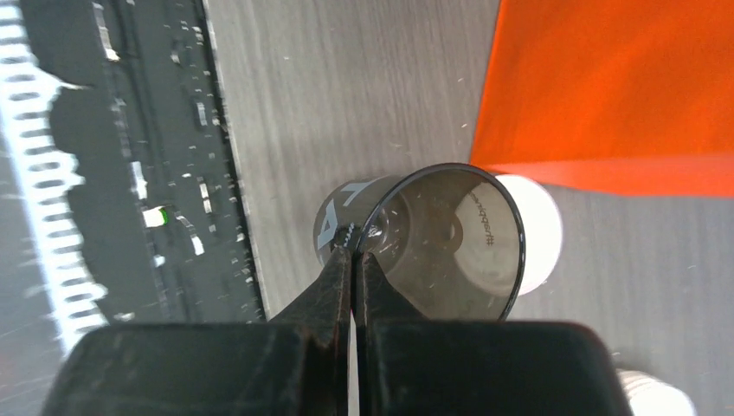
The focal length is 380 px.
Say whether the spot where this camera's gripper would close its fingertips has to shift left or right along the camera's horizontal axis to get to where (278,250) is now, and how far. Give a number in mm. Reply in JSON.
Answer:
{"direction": "left", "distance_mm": 58}

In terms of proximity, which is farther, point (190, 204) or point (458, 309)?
point (190, 204)

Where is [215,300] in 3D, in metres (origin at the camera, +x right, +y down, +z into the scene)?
(-0.105, 0.063, 0.267)

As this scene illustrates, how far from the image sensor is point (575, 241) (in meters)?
0.317

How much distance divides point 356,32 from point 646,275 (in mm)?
326

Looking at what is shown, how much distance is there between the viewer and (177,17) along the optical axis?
246 mm

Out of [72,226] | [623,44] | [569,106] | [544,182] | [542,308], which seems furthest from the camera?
[542,308]

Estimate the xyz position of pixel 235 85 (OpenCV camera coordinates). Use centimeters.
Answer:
(-8.8, -8.8, 25.7)

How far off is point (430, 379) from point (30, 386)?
0.330m

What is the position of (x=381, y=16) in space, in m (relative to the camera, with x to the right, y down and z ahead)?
(0.014, -0.142, 0.271)

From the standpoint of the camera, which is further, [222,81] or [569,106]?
[222,81]

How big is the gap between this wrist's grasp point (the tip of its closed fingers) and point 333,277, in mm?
40

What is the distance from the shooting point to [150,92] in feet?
0.810

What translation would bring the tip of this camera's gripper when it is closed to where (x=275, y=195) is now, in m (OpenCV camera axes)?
(-0.059, -0.030, 0.119)

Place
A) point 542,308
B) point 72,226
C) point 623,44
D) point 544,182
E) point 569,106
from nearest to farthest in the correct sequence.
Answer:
point 623,44
point 569,106
point 72,226
point 544,182
point 542,308

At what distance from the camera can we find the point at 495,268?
0.173 meters

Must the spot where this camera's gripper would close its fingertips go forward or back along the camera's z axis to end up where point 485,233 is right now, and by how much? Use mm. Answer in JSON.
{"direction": "forward", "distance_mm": 26}

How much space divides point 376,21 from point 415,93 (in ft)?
0.192

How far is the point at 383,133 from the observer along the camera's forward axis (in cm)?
27.9

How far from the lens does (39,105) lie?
0.234 metres

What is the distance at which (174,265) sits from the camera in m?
0.259

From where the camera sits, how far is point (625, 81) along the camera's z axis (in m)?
0.163

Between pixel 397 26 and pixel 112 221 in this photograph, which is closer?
pixel 112 221

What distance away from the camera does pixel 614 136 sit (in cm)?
16.3

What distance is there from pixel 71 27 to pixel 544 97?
0.962 feet

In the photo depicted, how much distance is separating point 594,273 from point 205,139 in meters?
0.333

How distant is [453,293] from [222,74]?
0.679ft
